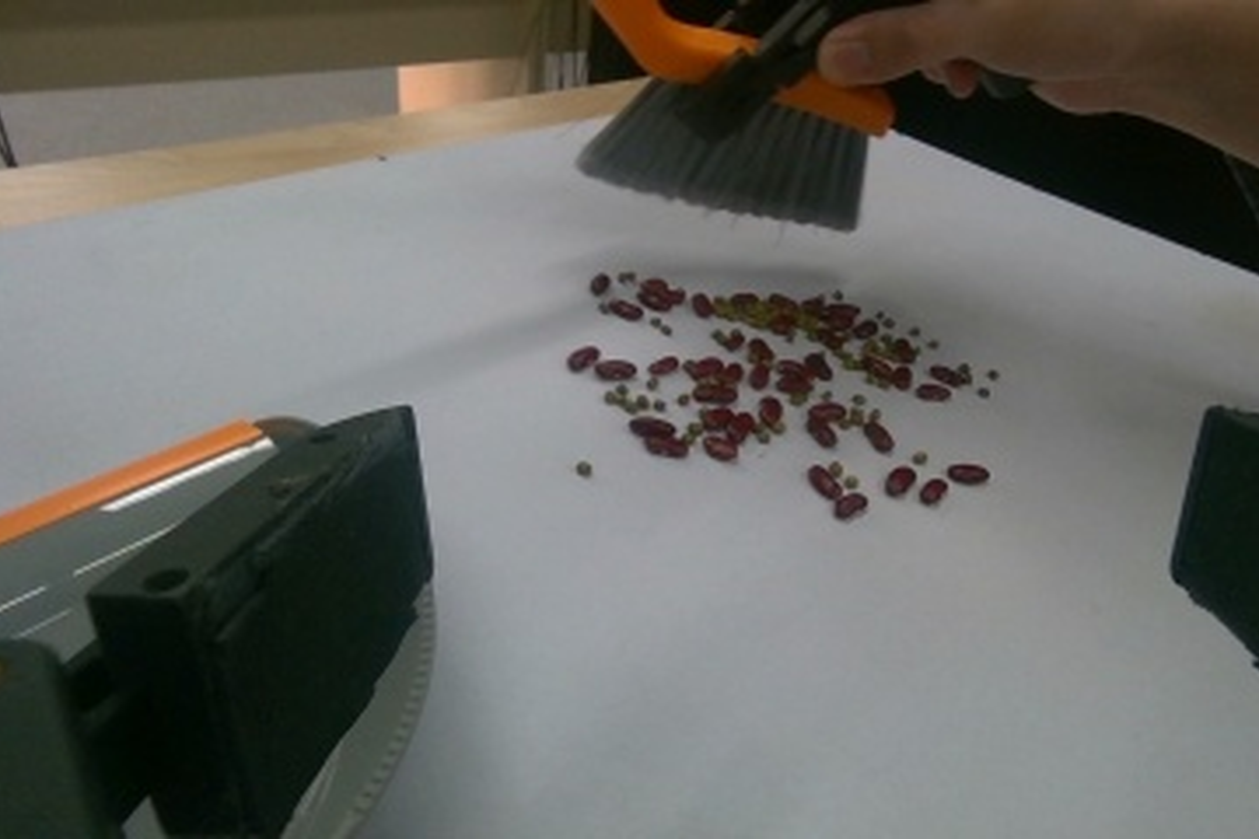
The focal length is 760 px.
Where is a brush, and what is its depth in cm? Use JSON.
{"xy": [739, 138], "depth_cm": 33.6}
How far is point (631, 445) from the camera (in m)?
0.27
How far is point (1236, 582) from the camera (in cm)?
8.3
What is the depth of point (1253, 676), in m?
0.24
